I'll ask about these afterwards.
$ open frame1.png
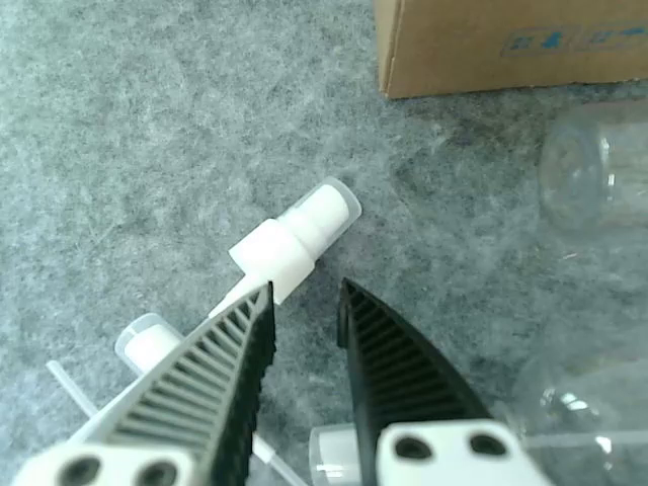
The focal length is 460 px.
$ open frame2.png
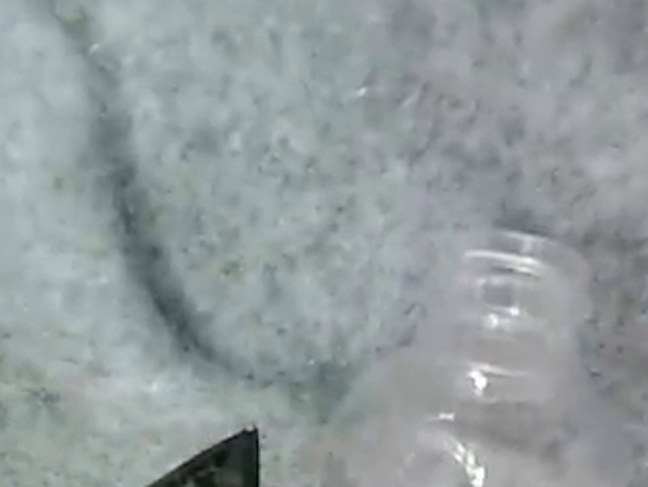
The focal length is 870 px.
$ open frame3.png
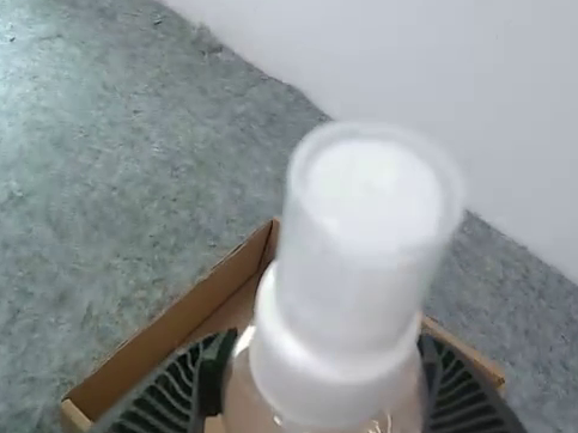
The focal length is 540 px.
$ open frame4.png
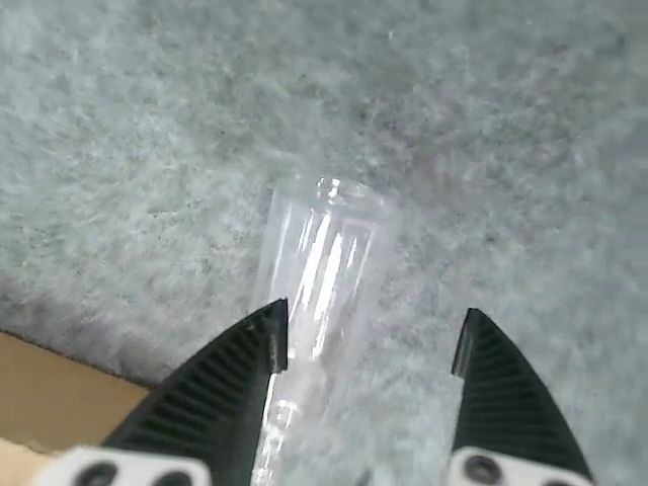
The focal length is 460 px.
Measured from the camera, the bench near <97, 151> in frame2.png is twelve centimetres away.
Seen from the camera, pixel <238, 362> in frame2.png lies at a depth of thirteen centimetres.
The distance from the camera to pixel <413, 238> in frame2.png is thirteen centimetres.
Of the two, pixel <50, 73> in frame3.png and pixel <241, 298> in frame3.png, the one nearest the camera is pixel <241, 298> in frame3.png.
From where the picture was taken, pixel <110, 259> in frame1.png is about sixteen centimetres away.
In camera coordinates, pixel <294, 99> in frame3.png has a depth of sixty centimetres.
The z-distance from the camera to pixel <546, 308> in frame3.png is forty-eight centimetres.
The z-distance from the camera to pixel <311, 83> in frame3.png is sixty-one centimetres.
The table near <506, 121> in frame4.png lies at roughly fifteen centimetres from the camera.
